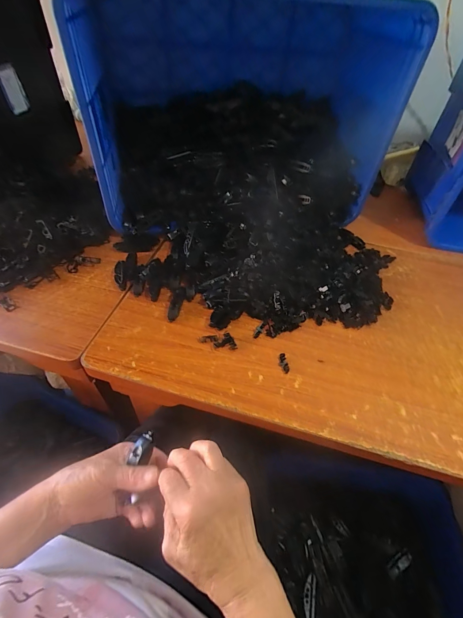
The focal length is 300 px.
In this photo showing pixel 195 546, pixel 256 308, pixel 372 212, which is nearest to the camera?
pixel 195 546

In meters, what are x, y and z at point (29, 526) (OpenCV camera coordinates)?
(-0.217, 0.234, 0.324)

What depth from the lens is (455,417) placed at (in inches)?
17.43

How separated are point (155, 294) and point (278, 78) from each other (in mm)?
761

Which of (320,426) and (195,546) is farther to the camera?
(320,426)

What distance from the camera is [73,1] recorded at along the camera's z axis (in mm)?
486

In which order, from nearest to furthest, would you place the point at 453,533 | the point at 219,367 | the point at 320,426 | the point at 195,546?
the point at 195,546 → the point at 320,426 → the point at 219,367 → the point at 453,533

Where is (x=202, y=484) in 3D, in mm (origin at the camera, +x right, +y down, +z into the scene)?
(-29, 171, 293)

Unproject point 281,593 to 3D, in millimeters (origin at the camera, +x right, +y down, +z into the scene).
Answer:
(44, 250, 265)

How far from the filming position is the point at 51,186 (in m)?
0.638

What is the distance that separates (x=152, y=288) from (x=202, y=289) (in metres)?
0.094

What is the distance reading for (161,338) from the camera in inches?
19.51

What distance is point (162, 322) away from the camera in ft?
1.698

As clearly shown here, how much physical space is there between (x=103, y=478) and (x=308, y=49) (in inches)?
41.25

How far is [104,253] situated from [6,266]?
0.559 feet

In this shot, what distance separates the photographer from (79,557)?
0.364m

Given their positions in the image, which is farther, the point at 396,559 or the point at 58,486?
the point at 396,559

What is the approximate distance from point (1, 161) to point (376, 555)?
1.130 m

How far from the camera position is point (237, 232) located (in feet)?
2.143

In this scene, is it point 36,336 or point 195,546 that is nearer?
point 195,546

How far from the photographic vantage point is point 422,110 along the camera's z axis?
0.962 metres

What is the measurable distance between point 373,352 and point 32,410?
833 mm

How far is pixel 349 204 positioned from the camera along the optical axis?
0.736m
